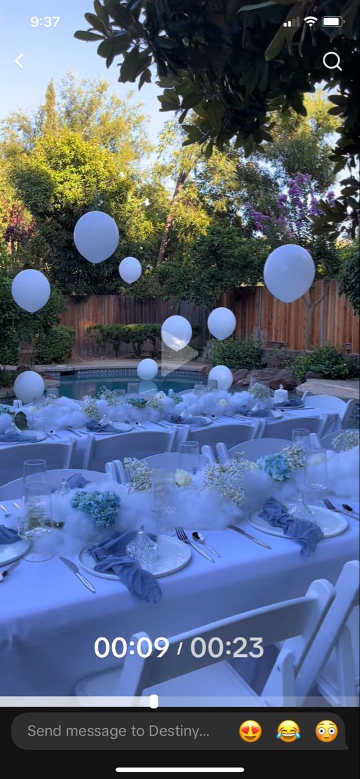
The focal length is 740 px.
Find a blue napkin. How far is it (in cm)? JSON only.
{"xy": [126, 566], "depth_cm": 199.5}
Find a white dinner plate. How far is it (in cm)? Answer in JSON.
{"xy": [157, 568], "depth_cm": 203.2}
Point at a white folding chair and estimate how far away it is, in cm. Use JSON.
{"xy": [213, 666], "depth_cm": 124.2}
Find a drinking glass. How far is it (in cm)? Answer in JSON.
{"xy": [37, 519], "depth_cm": 211.1}
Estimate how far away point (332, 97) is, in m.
1.195
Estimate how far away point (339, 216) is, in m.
1.187
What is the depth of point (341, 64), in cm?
115.3
